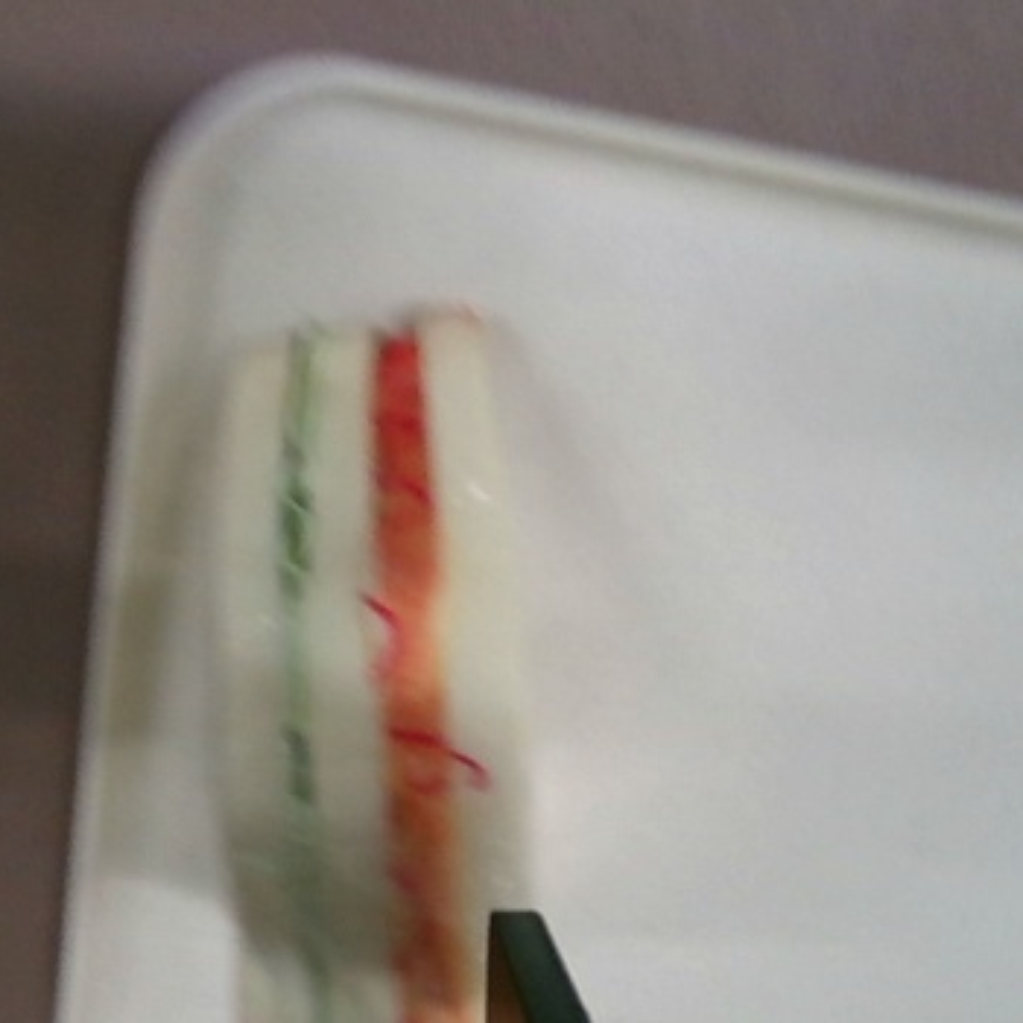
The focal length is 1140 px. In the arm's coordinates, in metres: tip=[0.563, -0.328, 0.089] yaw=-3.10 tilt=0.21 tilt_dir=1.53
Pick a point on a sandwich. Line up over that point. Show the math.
Sandwich: pixel (363, 796)
Where the gripper would land: (288, 877)
Error right in the picture ≈ 0.012 m
Error up in the picture ≈ 0.010 m
Picture right, in the arm's axes = (cos(yaw), sin(yaw)) = (cos(-3.10), sin(-3.10)) = (-0.999, -0.042)
Picture up, in the arm's axes = (-sin(yaw), cos(yaw)) = (0.042, -0.999)
Move = error right × picture right + error up × picture up = 0.012 × (-0.999, -0.042) + 0.010 × (0.042, -0.999) = (-0.012, -0.010) m
Target = tip + move = (0.563, -0.328) + (-0.012, -0.010) = (0.551, -0.338) m
Distance to move = √((-0.012)² + (-0.010)²) = 0.016 m
Already lined up (within 0.02 m)? 0.016 < 0.02, so yes
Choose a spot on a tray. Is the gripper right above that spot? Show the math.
Tray: pixel (881, 621)
Where the gripper would land: (288, 877)
Error right in the picture ≈ 0.123 m
Error up in the picture ≈ 0.010 m
Picture right, in the arm's axes = (cos(yaw), sin(yaw)) = (cos(-3.10), sin(-3.10)) = (-0.999, -0.042)
Picture up, in the arm's axes = (-sin(yaw), cos(yaw)) = (0.042, -0.999)
Move = error right × picture right + error up × picture up = 0.123 × (-0.999, -0.042) + 0.010 × (0.042, -0.999) = (-0.122, -0.015) m
Target = tip + move = (0.563, -0.328) + (-0.122, -0.015) = (0.441, -0.343) m
Distance to move = √((-0.122)² + (-0.015)²) = 0.123 m
Lined up (within 0.02 m)? 0.123 ≥ 0.02, so no
